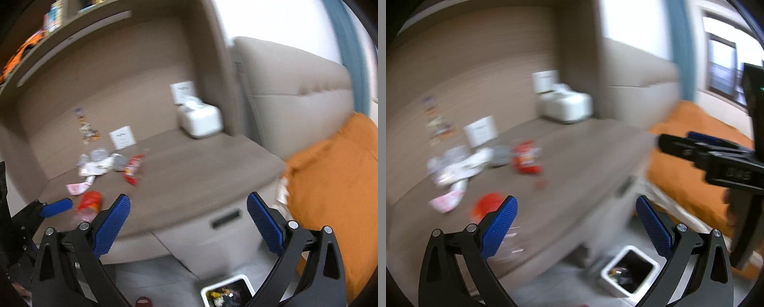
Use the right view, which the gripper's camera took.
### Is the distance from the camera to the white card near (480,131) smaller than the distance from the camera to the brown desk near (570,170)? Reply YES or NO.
NO

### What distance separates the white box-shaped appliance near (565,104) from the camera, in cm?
44.5 cm

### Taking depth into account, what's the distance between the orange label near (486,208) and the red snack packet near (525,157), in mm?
142 mm

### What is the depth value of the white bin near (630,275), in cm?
60.2 cm

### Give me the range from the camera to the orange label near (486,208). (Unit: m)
0.187 m

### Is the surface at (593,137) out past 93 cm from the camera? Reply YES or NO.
NO

